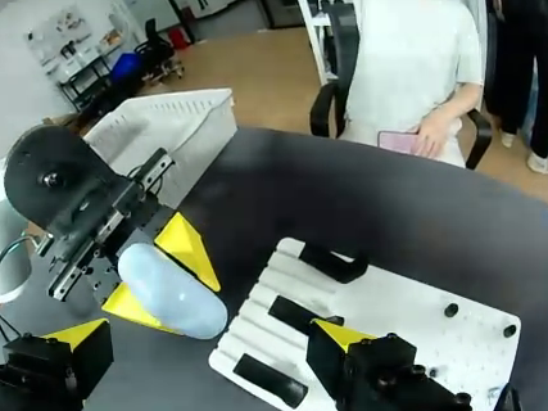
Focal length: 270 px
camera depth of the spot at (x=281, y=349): 22.4cm
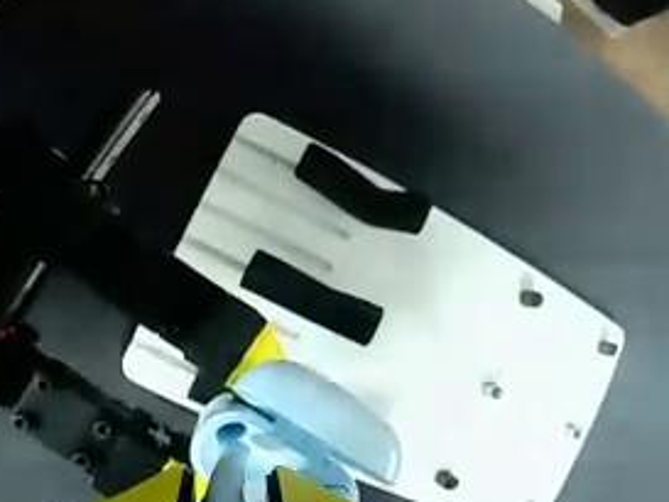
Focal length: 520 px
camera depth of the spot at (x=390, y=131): 30.0cm
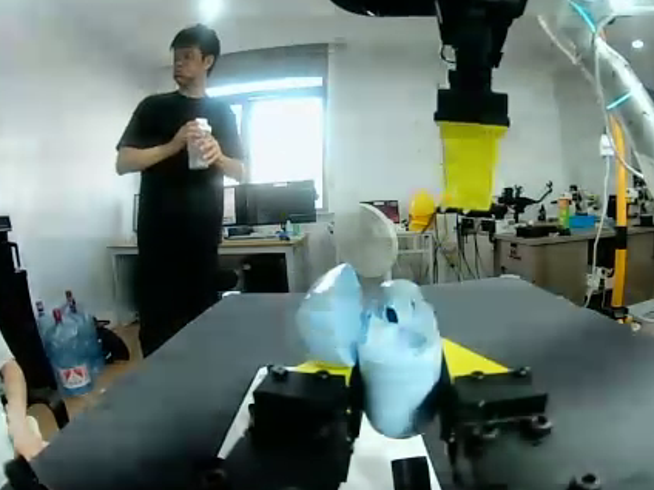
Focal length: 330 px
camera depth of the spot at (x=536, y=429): 5.8cm
